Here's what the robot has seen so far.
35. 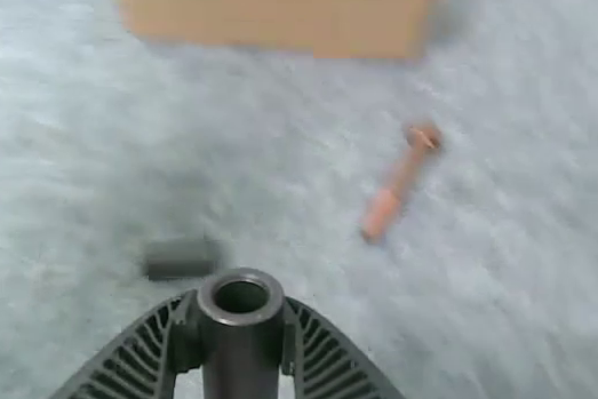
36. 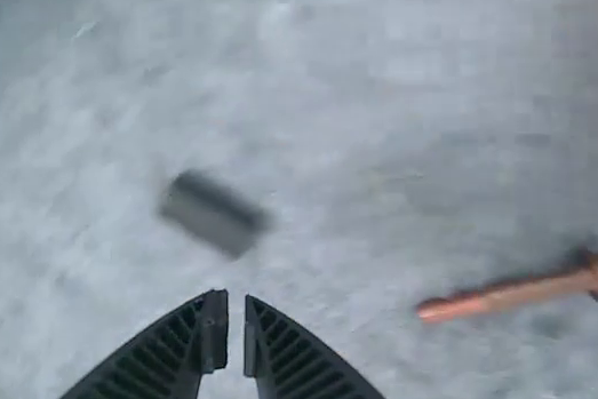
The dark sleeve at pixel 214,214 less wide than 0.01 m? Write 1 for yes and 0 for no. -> 0
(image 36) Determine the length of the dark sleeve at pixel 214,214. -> 0.040 m
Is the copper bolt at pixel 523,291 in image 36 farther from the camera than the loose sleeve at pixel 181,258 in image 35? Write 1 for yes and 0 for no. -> 0
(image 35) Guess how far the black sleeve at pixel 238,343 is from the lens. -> 0.115 m
